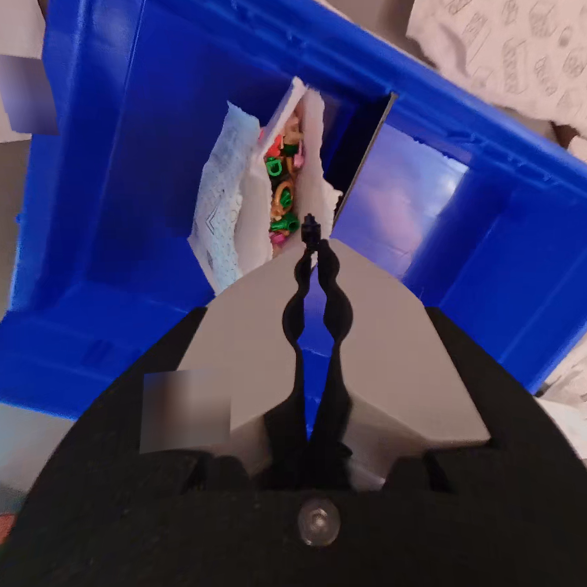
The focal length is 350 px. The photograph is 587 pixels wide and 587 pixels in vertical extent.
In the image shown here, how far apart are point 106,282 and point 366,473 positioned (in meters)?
0.223

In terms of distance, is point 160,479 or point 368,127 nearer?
point 160,479

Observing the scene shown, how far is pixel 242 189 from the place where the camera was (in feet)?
0.534

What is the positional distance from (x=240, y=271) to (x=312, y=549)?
0.444ft

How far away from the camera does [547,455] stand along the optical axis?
60 millimetres

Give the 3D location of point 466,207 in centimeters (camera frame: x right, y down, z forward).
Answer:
(12.8, -6.3, 24.8)

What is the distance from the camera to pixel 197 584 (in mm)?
46

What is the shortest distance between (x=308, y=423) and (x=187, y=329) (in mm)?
175

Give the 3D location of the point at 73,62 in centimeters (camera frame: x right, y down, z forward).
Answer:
(-10.0, -10.6, 16.6)

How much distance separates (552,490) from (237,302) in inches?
3.02

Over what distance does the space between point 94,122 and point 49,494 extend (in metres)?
0.199

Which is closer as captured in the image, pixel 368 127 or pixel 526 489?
pixel 526 489

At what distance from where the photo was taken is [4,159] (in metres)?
0.232

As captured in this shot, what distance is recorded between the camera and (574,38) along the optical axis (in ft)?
0.640

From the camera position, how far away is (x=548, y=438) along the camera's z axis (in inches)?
2.45

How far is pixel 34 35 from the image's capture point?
0.202 meters

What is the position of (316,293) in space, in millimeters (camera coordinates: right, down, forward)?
(19, 0, 274)

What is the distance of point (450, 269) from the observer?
0.886ft

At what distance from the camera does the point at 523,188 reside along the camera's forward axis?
0.215m

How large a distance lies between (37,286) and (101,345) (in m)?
0.049
